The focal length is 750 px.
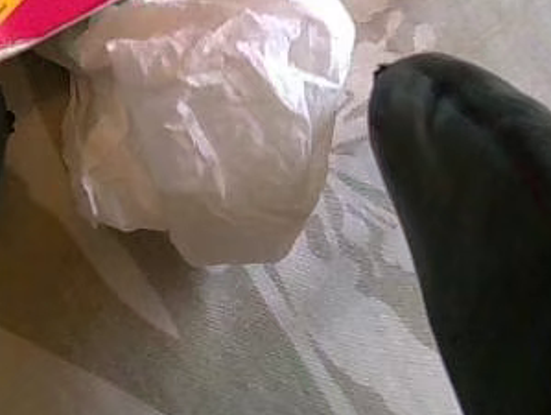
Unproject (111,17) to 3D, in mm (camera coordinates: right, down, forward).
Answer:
(-22, -26, 97)

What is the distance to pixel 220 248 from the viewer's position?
0.337 feet

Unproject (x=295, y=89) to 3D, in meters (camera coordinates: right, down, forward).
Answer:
(0.002, -0.015, 0.095)

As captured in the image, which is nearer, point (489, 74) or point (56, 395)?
point (489, 74)

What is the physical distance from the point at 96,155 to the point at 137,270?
0.93 inches

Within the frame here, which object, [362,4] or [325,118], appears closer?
[325,118]

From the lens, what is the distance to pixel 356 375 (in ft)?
0.418

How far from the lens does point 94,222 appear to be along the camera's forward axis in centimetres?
10.3

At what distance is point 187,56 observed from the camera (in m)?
0.093

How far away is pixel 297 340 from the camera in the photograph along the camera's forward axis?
0.407 ft

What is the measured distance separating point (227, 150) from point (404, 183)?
0.076 feet

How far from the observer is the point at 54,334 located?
0.114 m

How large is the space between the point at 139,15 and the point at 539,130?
51 mm

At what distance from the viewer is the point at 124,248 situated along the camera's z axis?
0.379ft

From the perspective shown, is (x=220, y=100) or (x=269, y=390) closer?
(x=220, y=100)

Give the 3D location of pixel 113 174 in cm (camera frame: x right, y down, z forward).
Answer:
(-2.3, -0.4, 10.0)

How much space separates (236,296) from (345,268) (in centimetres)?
1.9

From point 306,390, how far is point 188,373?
0.020m

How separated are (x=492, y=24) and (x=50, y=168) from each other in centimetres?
8.6

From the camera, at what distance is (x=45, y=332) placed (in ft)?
0.373

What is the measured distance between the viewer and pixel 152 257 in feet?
0.383
